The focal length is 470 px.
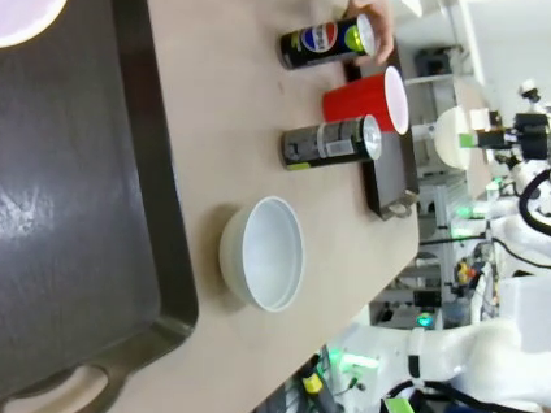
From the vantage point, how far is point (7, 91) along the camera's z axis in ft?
0.908

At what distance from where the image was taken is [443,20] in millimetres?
3574

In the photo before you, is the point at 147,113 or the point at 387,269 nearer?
the point at 147,113

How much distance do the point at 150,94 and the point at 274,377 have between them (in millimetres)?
348

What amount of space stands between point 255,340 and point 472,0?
361.8 centimetres

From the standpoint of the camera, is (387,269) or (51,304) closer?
(51,304)

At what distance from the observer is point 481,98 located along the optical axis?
2.601 m

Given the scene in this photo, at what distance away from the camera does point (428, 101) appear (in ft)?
12.709

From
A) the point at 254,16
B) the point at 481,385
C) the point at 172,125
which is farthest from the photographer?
the point at 481,385

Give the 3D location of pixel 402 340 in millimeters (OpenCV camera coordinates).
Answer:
(286, 293, 995)

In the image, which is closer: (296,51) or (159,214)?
(159,214)

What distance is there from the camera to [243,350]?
1.584 feet

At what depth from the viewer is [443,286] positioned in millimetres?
2636

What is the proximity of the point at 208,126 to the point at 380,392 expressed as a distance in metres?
0.816

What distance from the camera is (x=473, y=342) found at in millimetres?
880

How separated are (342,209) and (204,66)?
1.115 ft

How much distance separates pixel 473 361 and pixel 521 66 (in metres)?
3.774

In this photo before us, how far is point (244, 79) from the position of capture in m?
0.519

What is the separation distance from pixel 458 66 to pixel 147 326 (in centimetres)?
420.9

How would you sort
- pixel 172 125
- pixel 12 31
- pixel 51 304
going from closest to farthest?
pixel 12 31 → pixel 51 304 → pixel 172 125

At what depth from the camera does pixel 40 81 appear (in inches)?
11.86

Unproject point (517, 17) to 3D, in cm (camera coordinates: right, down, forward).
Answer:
(208.2, -161.9, 344.0)

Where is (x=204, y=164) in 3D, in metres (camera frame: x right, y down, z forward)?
(-0.068, -0.041, 0.449)
